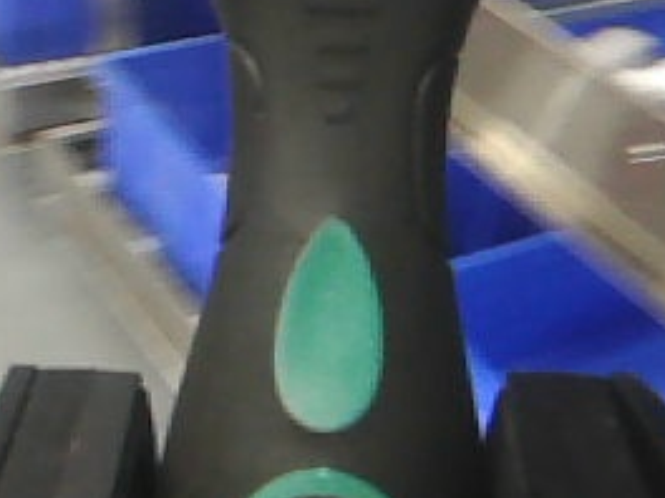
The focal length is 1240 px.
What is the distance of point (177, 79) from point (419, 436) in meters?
1.251

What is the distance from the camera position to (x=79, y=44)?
5.102ft

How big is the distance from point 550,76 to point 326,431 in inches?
20.55

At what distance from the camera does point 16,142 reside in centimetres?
153.2

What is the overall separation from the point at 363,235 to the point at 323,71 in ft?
0.054

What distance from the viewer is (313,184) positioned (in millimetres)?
117

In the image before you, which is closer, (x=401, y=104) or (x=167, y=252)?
(x=401, y=104)

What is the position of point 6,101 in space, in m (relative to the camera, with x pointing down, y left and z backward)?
(-0.179, 0.396, -1.501)

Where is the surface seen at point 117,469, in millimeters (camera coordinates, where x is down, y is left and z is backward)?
(17, 17, -102)

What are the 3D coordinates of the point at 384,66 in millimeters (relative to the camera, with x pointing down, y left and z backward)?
(-18, -5, -119)

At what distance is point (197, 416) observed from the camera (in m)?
0.111

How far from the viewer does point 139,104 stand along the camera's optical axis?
49.55 inches

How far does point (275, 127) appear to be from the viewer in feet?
0.393

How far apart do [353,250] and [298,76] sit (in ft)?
0.059

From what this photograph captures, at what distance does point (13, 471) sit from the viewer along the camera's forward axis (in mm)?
101

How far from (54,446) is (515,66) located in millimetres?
545

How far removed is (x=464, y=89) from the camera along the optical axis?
0.654 m

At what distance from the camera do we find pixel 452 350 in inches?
4.55

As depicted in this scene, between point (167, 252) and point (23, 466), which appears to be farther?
point (167, 252)

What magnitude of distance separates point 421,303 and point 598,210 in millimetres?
506
